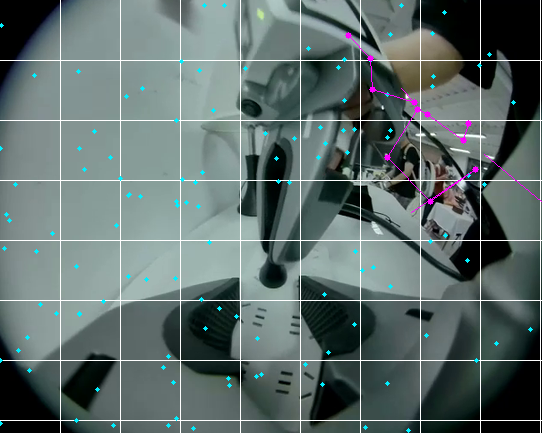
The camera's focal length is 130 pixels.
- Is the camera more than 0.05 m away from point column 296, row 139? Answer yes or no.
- Yes
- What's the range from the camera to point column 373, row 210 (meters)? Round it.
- 0.31 m
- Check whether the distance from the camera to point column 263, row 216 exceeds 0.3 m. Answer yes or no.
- No
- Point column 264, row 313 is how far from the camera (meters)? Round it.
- 0.07 m
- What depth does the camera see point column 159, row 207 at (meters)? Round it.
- 0.18 m
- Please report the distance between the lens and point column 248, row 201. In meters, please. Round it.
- 0.30 m
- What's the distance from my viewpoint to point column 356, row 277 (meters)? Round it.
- 0.14 m
